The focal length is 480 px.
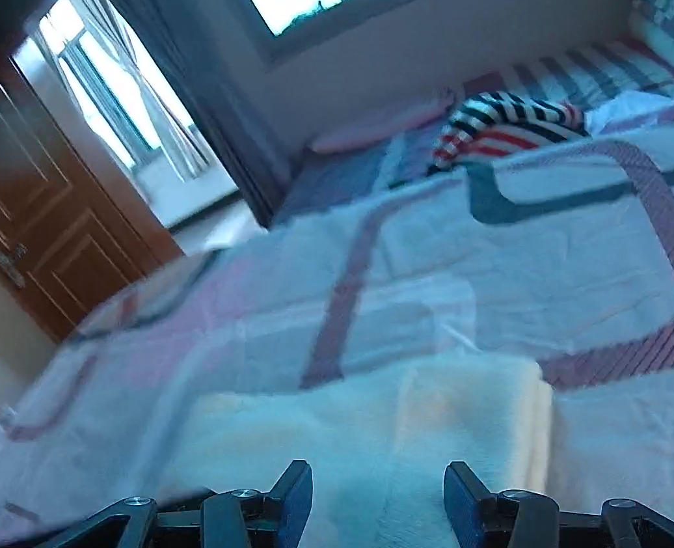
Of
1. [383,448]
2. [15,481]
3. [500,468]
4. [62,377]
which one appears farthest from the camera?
[62,377]

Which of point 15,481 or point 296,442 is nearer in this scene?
point 296,442

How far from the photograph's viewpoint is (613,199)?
0.956ft

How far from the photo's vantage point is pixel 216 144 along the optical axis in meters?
1.972

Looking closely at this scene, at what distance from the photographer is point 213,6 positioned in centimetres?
177.6

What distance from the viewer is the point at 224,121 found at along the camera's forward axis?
75.06 inches

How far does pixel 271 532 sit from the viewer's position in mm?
87

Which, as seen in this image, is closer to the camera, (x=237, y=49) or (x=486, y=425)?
(x=486, y=425)

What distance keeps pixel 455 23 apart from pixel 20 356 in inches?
91.20

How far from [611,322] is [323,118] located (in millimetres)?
1849

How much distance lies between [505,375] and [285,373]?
0.548 ft

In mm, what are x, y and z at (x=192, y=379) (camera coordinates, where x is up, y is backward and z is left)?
(-81, -369, 116)

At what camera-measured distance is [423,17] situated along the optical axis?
163.5 cm

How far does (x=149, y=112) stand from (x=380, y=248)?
394.7cm

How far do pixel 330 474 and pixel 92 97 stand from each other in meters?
4.563

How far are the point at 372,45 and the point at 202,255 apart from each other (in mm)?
1469

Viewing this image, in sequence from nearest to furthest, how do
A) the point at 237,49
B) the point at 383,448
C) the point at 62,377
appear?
the point at 383,448, the point at 62,377, the point at 237,49

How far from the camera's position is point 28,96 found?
2072mm

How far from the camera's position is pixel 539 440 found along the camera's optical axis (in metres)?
0.165

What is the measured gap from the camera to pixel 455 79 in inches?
67.80

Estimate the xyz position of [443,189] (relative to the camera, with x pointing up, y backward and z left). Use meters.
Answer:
(0.076, -0.417, -0.092)

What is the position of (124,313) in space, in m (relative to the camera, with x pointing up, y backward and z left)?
(-0.041, -0.563, 0.265)

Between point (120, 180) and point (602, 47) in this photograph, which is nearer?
point (602, 47)
